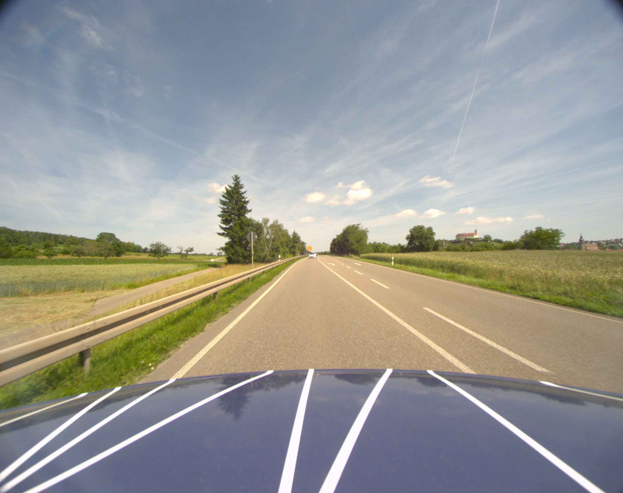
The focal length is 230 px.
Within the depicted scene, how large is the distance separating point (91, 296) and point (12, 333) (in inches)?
362

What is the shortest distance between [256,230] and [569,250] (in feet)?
169

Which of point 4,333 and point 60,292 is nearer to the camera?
point 4,333

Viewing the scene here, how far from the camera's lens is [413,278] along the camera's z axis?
1377 cm

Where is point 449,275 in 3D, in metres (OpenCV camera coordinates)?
(9.62, 1.99, 16.04)

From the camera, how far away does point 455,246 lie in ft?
229

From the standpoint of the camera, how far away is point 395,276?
578 inches

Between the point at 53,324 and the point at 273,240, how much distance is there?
48.9 meters

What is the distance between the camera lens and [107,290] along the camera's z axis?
21.4 metres

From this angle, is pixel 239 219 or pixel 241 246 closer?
pixel 241 246

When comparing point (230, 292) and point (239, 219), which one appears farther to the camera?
point (239, 219)

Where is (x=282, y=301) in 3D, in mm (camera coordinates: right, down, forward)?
(-1003, 1884, 7895)

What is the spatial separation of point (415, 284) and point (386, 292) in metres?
3.22

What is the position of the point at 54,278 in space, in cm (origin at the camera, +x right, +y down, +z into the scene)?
(-2310, 291, 2068)

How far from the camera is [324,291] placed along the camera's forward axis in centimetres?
951

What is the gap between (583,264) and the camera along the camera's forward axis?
15.2 metres

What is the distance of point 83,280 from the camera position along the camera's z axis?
21063 mm

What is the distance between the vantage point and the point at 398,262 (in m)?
26.7

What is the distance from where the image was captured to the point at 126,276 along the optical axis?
22906 mm

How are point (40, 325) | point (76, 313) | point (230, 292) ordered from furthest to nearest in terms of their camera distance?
point (76, 313)
point (40, 325)
point (230, 292)

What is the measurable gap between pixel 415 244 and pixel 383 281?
60595mm

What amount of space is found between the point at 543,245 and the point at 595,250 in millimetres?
52682

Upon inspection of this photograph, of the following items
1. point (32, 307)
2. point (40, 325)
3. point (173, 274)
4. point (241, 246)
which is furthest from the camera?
point (241, 246)
